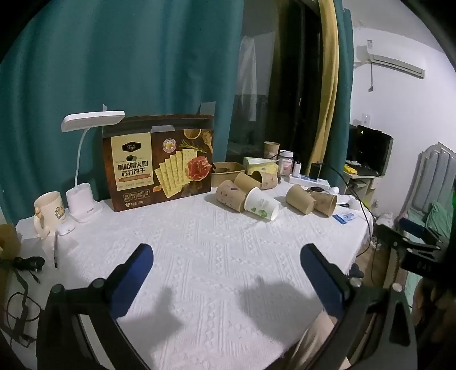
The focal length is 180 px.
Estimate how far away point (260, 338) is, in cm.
18.7
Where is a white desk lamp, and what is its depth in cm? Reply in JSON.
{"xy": [83, 207], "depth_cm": 38.2}
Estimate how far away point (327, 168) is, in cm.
110.0
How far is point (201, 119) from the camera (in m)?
0.48
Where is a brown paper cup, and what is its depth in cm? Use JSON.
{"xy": [296, 197], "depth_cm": 50.7}
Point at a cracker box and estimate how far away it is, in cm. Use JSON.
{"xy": [157, 158], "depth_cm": 45.2}
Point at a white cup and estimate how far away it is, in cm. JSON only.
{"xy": [262, 204], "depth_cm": 45.3}
